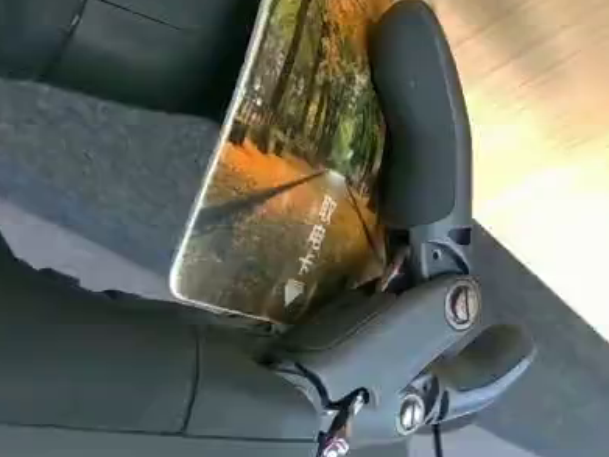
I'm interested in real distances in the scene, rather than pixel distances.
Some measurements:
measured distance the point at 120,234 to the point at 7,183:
242 mm
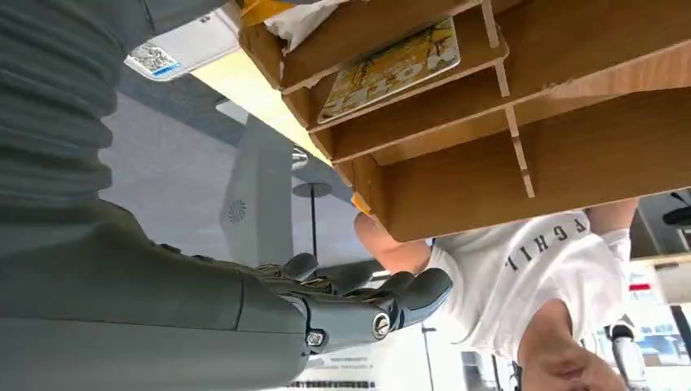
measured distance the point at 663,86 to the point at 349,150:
162 mm
